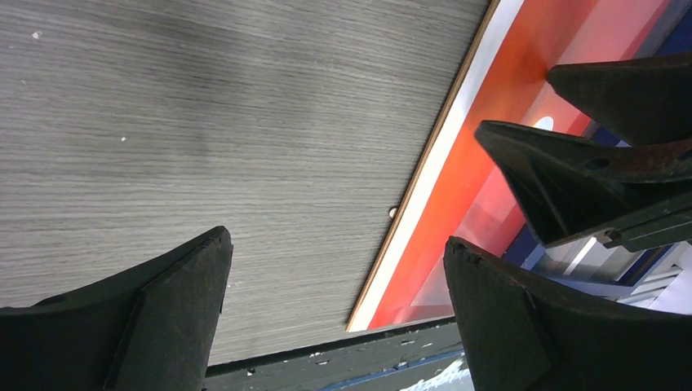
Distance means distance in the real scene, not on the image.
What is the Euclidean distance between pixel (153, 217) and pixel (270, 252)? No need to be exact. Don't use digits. Seven centimetres.
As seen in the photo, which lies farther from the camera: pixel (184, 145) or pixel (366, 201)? Pixel (366, 201).
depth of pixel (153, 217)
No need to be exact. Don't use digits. Eighteen centimetres.
